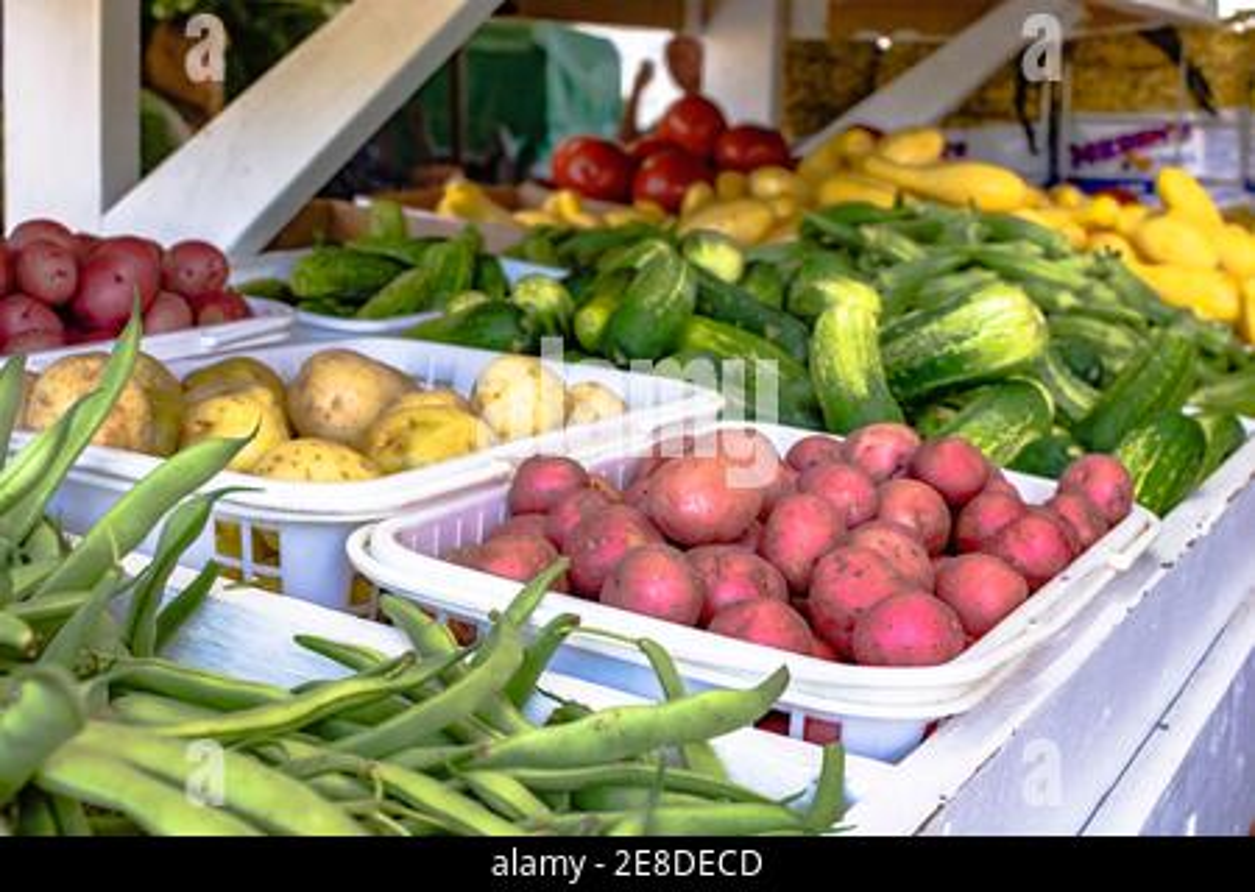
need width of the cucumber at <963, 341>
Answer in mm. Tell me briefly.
I'd say 54mm.
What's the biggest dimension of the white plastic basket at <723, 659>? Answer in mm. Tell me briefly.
I make the white plastic basket at <723, 659> about 330mm.
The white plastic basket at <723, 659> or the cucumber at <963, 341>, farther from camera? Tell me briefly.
the cucumber
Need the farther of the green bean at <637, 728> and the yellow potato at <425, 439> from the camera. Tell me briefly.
The farther one is the yellow potato.
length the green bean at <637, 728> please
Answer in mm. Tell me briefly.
About 134mm.
